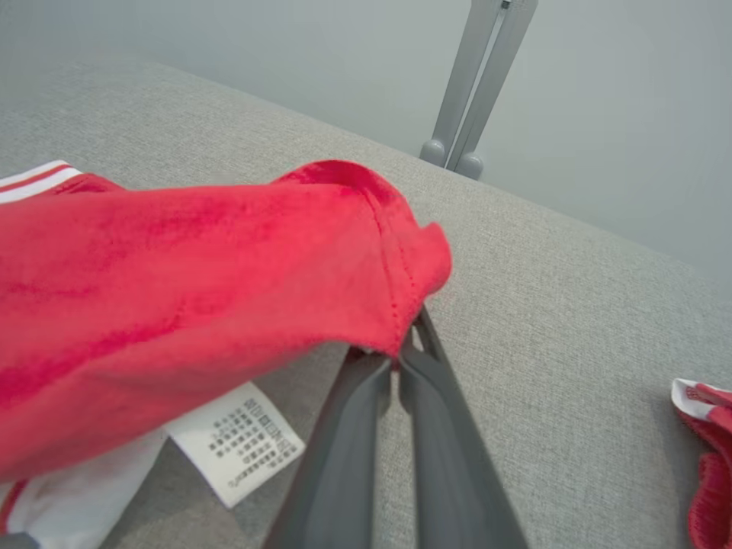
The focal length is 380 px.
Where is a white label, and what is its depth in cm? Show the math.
Position in the image: (233, 435)
Edges: (209, 403), (267, 478)
Span in the image = sqrt((267 - 209)^2 + (478 - 403)^2) = 95 px
True span: about 2.6 cm
Distance from the camera = focal length * true span / span in the image = 380 * 2.6 / 95 = 10.4 cm
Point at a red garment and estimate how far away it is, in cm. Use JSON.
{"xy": [97, 306], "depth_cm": 13.7}
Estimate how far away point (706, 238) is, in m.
0.575
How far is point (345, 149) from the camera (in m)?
0.326
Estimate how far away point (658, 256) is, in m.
0.328
